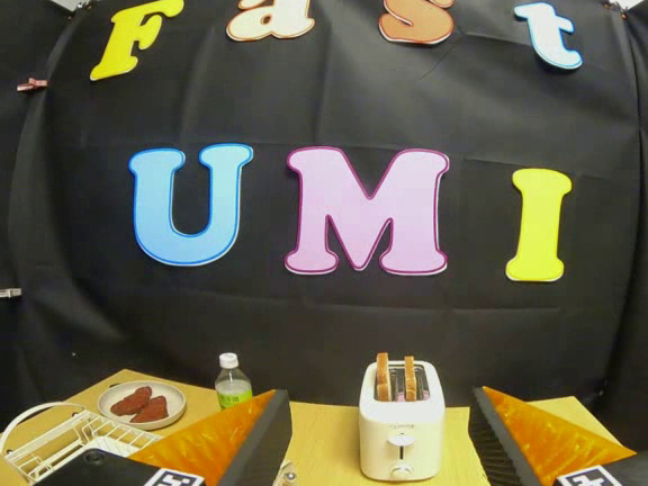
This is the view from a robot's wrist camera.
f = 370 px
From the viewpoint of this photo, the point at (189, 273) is 79.9 centimetres away.
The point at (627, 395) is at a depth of 65.3 centimetres.
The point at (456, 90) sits 71.0 centimetres from the camera.
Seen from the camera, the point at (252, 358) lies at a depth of 79.2 centimetres.
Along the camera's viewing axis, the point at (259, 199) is 76.9 centimetres out.
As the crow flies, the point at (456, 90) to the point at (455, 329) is 60.4 centimetres.
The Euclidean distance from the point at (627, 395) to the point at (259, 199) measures 110.1 centimetres.
